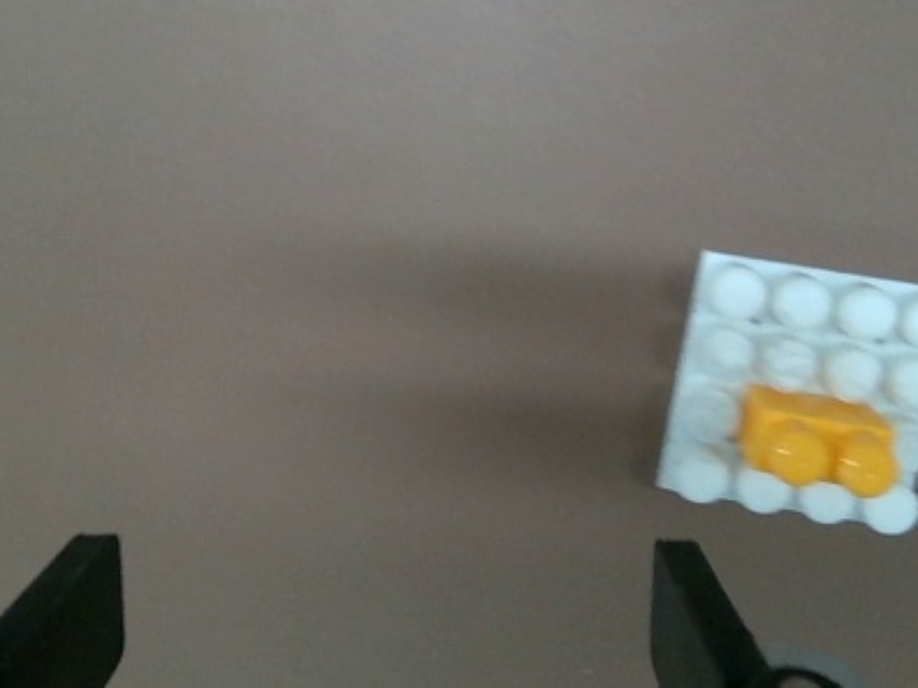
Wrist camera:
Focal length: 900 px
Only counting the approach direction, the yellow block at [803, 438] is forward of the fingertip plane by 9.6 in.
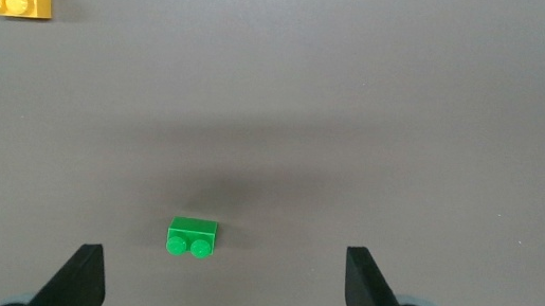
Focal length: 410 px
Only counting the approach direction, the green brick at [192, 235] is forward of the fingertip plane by 14.3 in.
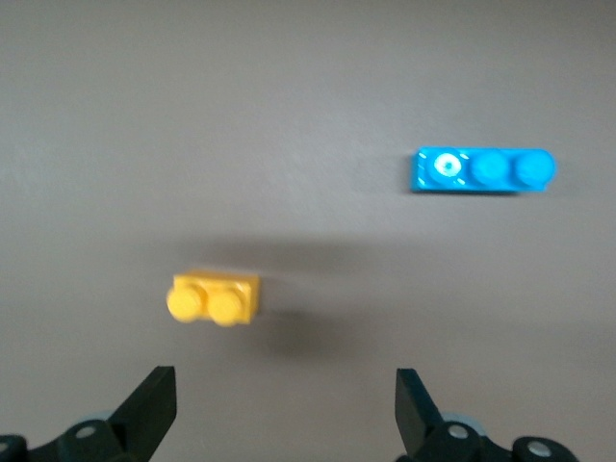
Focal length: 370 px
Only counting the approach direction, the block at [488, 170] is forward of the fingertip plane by 4.2 in.
